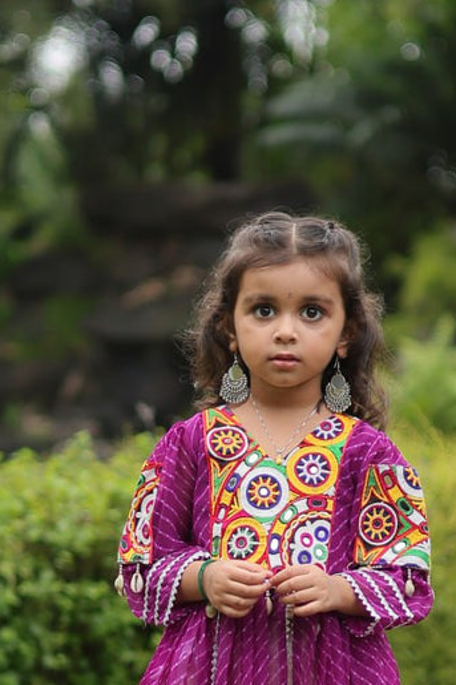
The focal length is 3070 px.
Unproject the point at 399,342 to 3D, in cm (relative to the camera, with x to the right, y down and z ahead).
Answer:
(126, 0, 2253)

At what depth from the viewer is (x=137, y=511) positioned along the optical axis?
5454mm

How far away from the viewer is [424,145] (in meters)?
27.7

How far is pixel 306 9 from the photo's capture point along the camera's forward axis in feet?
111

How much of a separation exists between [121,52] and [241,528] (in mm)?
27806

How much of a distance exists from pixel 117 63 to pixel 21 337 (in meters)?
3.60

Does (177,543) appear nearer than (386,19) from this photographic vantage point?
Yes

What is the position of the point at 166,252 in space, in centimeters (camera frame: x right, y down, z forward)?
(-62, -91, 3107)

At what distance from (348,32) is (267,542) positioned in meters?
24.3

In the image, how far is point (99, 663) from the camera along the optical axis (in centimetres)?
1095

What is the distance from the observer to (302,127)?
2794cm

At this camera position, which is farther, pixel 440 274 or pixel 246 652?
pixel 440 274

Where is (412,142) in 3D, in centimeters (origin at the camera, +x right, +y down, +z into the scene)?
(164, -177, 2738)

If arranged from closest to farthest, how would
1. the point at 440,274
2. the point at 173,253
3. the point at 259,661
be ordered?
the point at 259,661
the point at 440,274
the point at 173,253

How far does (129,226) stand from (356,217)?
3.30 m

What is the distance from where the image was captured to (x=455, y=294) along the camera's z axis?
962 inches

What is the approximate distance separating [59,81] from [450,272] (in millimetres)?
10098

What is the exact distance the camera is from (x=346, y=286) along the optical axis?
548 centimetres

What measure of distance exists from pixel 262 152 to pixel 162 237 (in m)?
3.59

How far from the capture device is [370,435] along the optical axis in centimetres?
544

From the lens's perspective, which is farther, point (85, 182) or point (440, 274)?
point (85, 182)

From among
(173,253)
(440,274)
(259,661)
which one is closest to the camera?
(259,661)

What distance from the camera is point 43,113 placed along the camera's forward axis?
3415 cm
